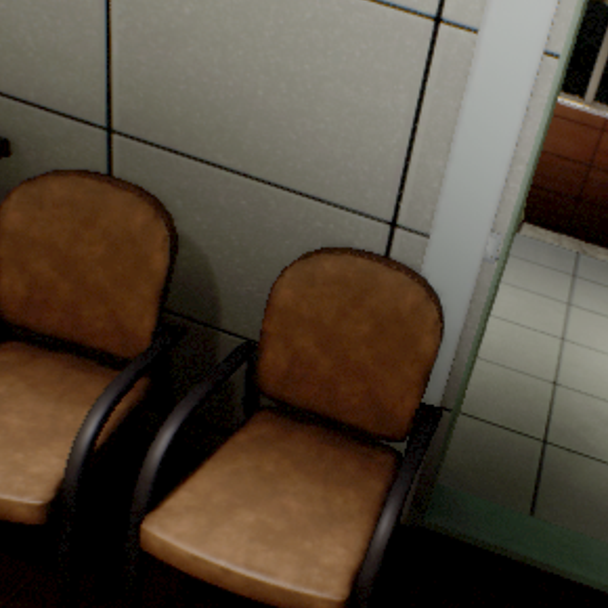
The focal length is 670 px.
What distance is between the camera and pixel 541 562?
1976 millimetres

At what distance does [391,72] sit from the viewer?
1.62 m

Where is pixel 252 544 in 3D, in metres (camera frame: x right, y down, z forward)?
(-0.10, 0.51, 1.42)

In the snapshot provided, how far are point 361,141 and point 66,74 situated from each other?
820mm

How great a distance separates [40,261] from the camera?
188 centimetres

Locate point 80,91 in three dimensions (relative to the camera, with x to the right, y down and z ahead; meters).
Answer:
(-0.56, -0.55, 2.00)

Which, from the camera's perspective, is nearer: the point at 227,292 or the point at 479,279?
the point at 479,279

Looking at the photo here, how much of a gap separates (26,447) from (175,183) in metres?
0.79

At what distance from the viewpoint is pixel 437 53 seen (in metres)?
1.56

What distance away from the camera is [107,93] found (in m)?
1.96

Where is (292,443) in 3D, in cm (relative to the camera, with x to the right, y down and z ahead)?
(-2, 36, 171)

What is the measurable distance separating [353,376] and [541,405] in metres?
1.49

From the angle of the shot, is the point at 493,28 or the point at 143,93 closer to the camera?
the point at 493,28

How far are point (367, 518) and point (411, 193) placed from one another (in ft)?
2.65

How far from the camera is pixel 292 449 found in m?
1.69

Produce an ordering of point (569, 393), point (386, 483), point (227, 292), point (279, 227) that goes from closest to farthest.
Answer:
point (386, 483) → point (279, 227) → point (227, 292) → point (569, 393)

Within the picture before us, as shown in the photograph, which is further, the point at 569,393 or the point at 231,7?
the point at 569,393

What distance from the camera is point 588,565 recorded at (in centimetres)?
198

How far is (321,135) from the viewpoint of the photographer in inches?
69.0

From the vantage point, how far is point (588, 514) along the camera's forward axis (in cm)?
223

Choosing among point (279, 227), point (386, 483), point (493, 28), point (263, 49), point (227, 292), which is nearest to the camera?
point (493, 28)

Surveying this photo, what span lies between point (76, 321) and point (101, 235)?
9.5 inches

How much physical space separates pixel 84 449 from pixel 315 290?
0.62 metres
